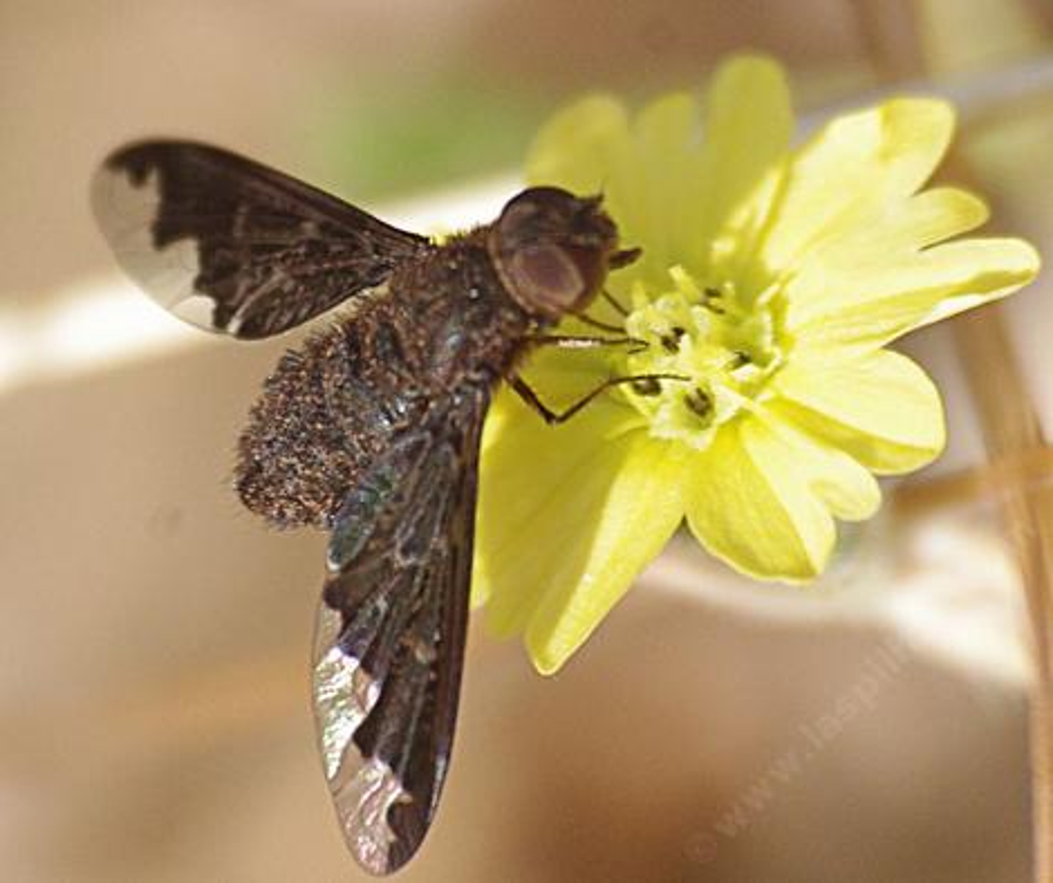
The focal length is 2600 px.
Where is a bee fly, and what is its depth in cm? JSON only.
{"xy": [361, 424], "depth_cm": 5.1}
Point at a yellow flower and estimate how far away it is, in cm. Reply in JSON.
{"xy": [731, 341], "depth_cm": 5.3}
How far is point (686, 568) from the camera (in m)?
0.066
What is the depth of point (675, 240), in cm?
5.6
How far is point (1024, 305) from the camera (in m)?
0.066
